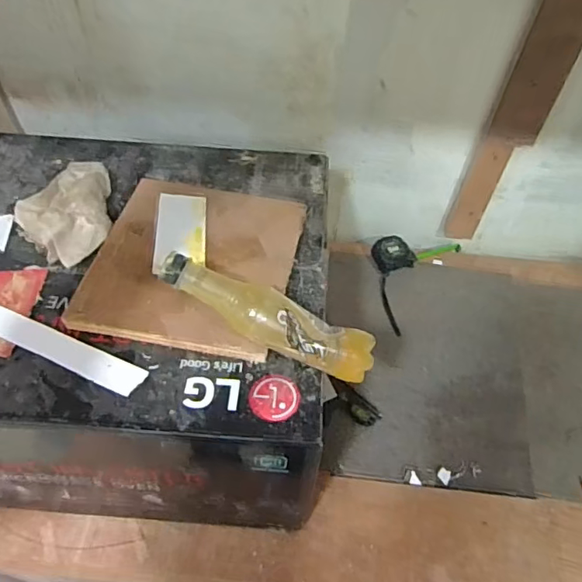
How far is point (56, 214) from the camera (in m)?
0.616
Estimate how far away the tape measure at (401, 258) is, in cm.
99.7
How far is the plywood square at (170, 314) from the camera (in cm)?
60.8
